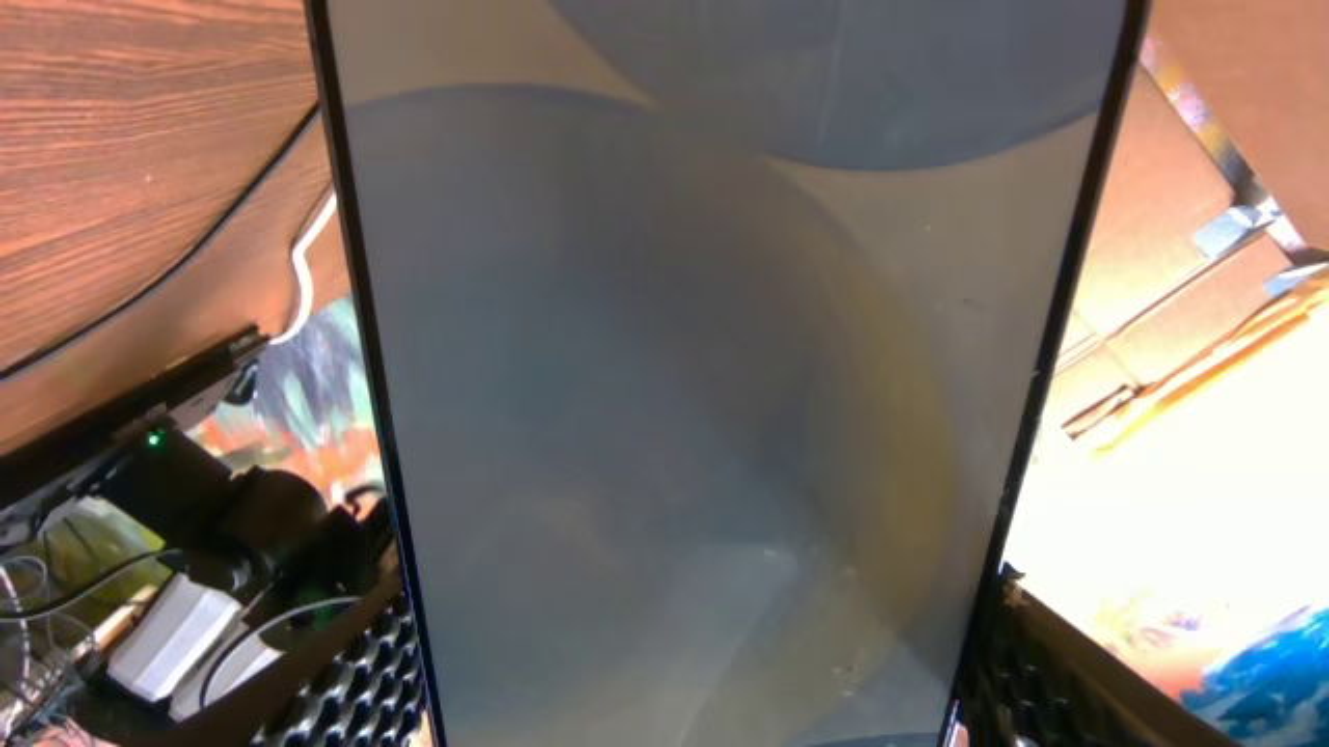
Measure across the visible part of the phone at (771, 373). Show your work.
Real size ≈ 7.4 cm
Edges: (370, 373), (1049, 373)
Size in pixels = 1049 - 370 = 679 px
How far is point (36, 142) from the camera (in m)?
0.241
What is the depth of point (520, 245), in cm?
6.9
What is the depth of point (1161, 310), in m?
0.878
